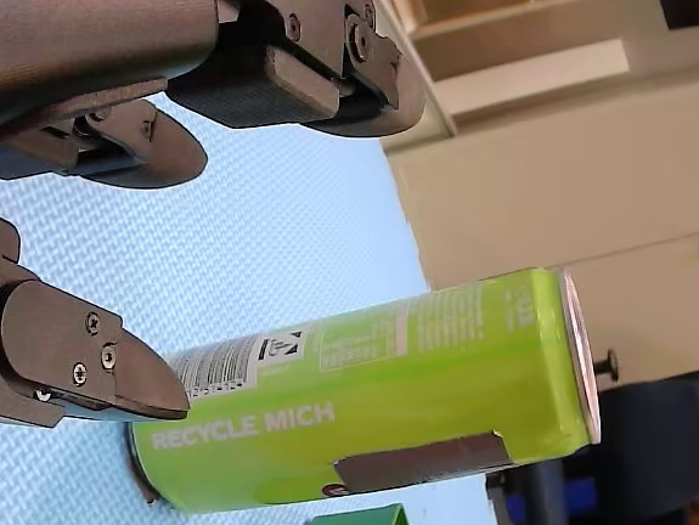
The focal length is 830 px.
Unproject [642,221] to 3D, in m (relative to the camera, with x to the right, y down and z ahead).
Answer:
(0.897, -0.132, 2.332)

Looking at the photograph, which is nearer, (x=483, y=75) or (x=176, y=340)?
(x=176, y=340)

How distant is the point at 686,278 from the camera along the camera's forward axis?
7.604 feet

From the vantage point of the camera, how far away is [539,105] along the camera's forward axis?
2.421 metres

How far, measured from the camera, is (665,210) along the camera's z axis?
90.79 inches

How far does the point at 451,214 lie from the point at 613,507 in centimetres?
102.7

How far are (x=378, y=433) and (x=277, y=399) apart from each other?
0.031 meters

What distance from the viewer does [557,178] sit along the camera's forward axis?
7.832 ft

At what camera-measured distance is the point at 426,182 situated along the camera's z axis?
249.5 cm

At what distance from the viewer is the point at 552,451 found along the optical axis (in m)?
0.220

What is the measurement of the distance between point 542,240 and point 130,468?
2272 millimetres

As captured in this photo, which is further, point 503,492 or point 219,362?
point 503,492

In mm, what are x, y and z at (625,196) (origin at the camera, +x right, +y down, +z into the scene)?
(841, -207, 2336)

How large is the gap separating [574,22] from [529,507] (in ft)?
4.772

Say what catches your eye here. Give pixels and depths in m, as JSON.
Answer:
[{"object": "green can", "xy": [375, 382], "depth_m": 0.223}]

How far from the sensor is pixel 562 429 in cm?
21.3

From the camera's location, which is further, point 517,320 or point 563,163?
point 563,163

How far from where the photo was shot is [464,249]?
8.159 feet
